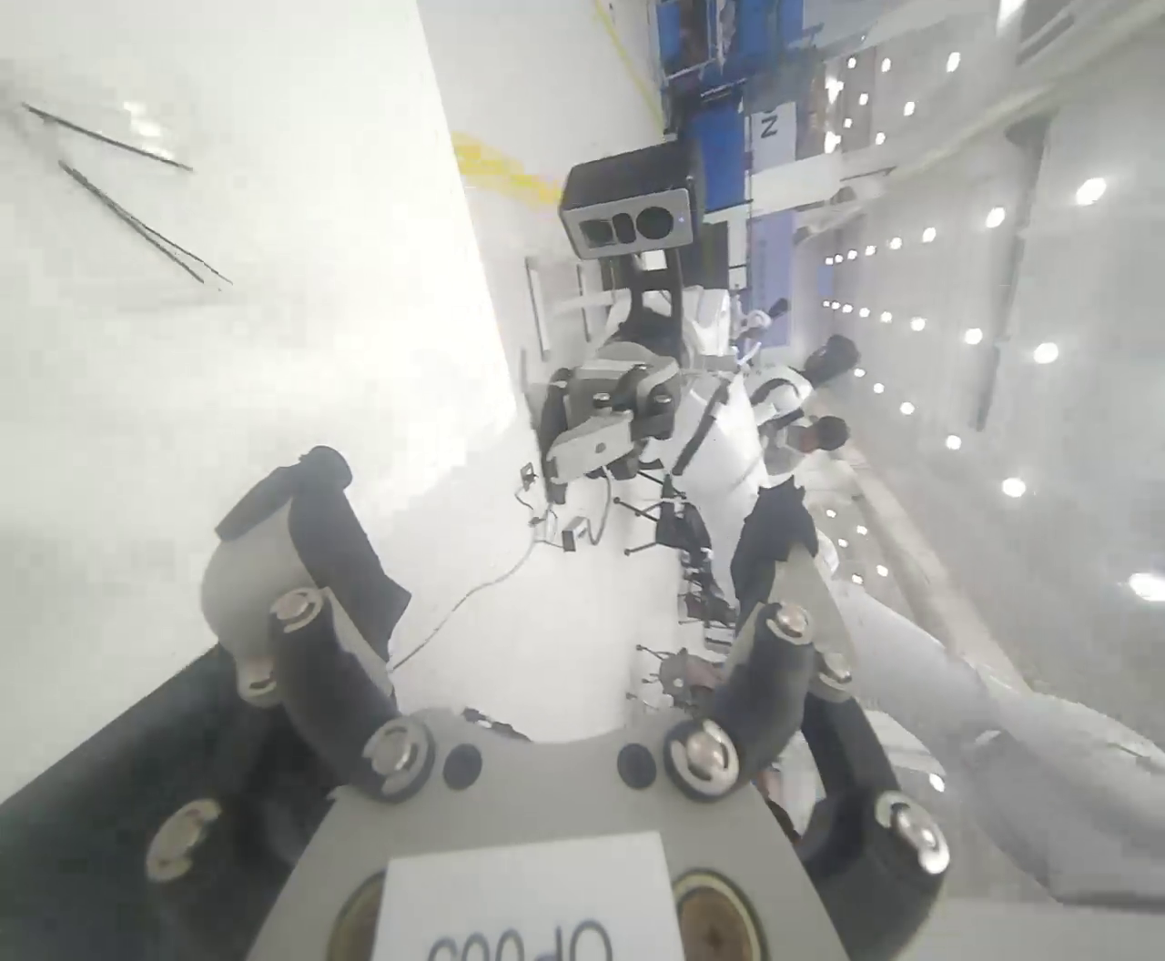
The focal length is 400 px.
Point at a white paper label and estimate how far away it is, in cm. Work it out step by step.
Location: (529, 897)
Endpoints: (380, 896), (672, 896)
Size in pixels = 672 - 380 = 292 px
Real size ≈ 3.3 cm
Distance from the camera = focal length * real size / size in pixels = 400 * 3.3 / 292 = 4.5 cm
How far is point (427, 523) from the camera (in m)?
1.408
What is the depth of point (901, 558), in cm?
528.1
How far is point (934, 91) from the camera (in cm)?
461.9
